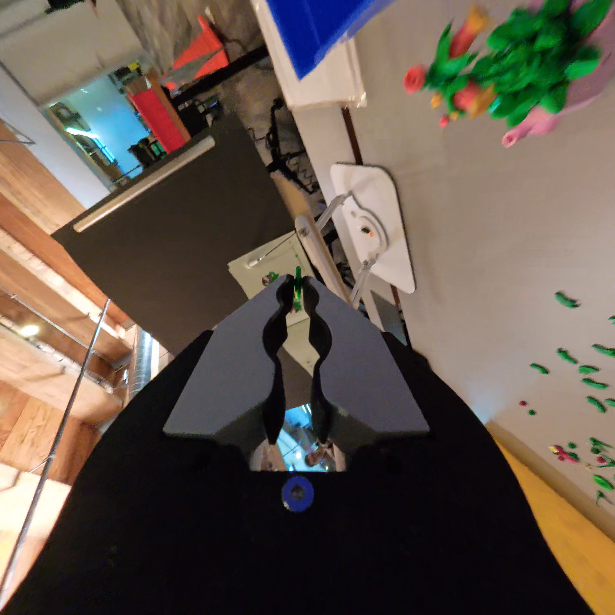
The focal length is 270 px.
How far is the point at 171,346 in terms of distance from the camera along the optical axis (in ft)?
1.456

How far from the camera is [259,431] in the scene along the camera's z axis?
0.069 meters

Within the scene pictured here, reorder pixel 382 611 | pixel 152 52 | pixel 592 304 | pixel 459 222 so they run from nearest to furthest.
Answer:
pixel 382 611 < pixel 592 304 < pixel 459 222 < pixel 152 52

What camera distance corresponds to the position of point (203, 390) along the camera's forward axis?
7.4 centimetres

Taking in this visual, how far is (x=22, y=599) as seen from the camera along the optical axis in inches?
1.60

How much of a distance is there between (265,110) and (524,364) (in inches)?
103.93

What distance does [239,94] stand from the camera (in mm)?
2568

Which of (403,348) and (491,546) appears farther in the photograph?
(403,348)

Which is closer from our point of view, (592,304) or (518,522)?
(518,522)

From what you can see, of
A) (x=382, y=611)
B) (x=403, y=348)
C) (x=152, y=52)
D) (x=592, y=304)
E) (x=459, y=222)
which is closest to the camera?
(x=382, y=611)

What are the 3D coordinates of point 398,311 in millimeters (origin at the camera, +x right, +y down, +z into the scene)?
(198, 10, 598)

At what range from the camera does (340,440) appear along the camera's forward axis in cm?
7.2

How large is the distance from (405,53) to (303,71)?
0.102m

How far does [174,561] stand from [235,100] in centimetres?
355.1

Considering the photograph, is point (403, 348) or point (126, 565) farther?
point (403, 348)

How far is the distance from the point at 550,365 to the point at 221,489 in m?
0.396

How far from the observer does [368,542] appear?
0.146 feet

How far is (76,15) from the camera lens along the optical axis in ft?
15.280

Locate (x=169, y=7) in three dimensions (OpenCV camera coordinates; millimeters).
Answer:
(-1420, -3074, 2780)

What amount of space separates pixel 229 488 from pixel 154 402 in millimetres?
33

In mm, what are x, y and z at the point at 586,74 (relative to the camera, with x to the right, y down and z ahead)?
(121, -101, 121)

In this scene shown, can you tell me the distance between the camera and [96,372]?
3.735m

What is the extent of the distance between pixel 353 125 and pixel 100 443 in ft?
1.374
